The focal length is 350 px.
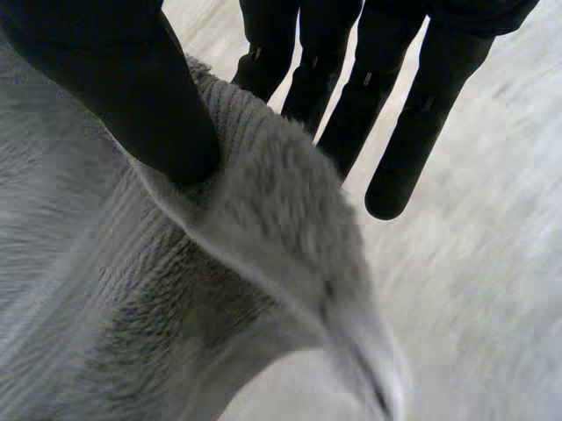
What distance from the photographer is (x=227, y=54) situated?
1.759ft

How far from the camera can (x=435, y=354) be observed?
470 millimetres

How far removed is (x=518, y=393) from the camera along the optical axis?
46.6cm

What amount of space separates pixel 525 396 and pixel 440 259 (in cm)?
21.2

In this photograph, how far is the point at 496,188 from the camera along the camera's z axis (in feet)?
1.678

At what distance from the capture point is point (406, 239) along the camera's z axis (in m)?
0.493

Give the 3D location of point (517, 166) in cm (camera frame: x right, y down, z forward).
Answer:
(36.2, -6.3, 51.8)

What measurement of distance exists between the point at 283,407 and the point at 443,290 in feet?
0.888

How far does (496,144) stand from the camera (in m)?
0.522

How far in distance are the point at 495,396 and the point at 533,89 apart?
46.1 centimetres

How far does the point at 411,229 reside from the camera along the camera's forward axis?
496mm

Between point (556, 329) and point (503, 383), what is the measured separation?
4.31 inches

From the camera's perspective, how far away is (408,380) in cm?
46.1

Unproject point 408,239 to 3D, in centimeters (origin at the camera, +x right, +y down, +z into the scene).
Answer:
(18.7, 4.6, 49.3)

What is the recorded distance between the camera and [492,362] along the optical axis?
18.54 inches

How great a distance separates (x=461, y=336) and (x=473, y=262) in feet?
0.343

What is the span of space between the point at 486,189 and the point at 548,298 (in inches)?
6.92

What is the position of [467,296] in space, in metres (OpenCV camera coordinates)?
(0.268, 0.125, 0.484)
